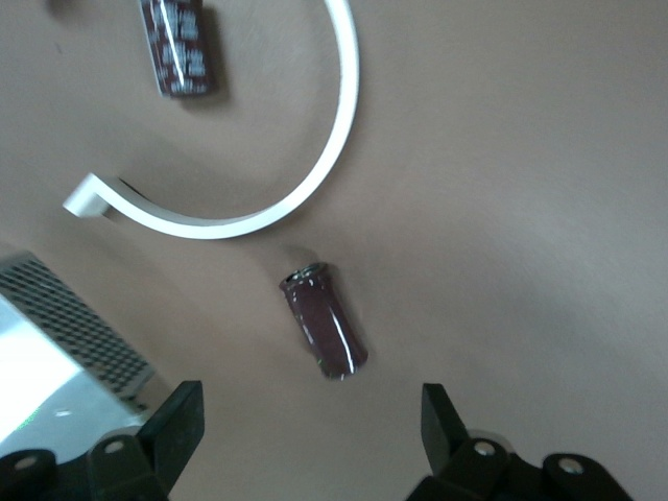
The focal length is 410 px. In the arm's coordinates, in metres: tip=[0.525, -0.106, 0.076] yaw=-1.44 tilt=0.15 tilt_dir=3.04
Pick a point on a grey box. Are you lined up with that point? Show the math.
Grey box: pixel (64, 343)
Spot straight below the gripper: (323, 336)
Error right in the image ~ -0.143 m
Error up in the image ~ 0.004 m
Image right, in the arm's axes = (cos(yaw), sin(yaw)) = (cos(-1.44), sin(-1.44)) = (0.130, -0.991)
Image up, in the arm's axes = (-sin(yaw), cos(yaw)) = (0.991, 0.130)
Move = error right * image right + error up * image up = -0.143 * (0.130, -0.991) + 0.004 * (0.991, 0.130) = (-0.015, 0.142) m
Target = tip + move = (0.525, -0.106) + (-0.015, 0.142) = (0.510, 0.036) m
Distance to move = sqrt((-0.015)**2 + 0.142**2) = 0.143 m
Lined up (within 0.02 m)? 0.143 >= 0.02, so no
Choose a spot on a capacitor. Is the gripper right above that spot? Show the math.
Capacitor: pixel (324, 320)
Spot straight below the gripper: (323, 336)
Error right in the image ~ 0.000 m
Error up in the image ~ 0.010 m
Image right, in the arm's axes = (cos(yaw), sin(yaw)) = (cos(-1.44), sin(-1.44)) = (0.130, -0.991)
Image up, in the arm's axes = (-sin(yaw), cos(yaw)) = (0.991, 0.130)
Move = error right * image right + error up * image up = 0.000 * (0.130, -0.991) + 0.010 * (0.991, 0.130) = (0.010, 0.001) m
Target = tip + move = (0.525, -0.106) + (0.010, 0.001) = (0.535, -0.105) m
Distance to move = sqrt(0.010**2 + 0.001**2) = 0.010 m
Lined up (within 0.02 m)? 0.010 < 0.02, so yes
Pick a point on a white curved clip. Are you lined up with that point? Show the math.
White curved clip: pixel (305, 188)
Spot straight below the gripper: (323, 336)
Error right in the image ~ -0.007 m
Error up in the image ~ 0.085 m
Image right, in the arm's axes = (cos(yaw), sin(yaw)) = (cos(-1.44), sin(-1.44)) = (0.130, -0.991)
Image up, in the arm's axes = (-sin(yaw), cos(yaw)) = (0.991, 0.130)
Move = error right * image right + error up * image up = -0.007 * (0.130, -0.991) + 0.085 * (0.991, 0.130) = (0.083, 0.018) m
Target = tip + move = (0.525, -0.106) + (0.083, 0.018) = (0.608, -0.088) m
Distance to move = sqrt(0.083**2 + 0.018**2) = 0.085 m
Lined up (within 0.02 m)? 0.085 >= 0.02, so no
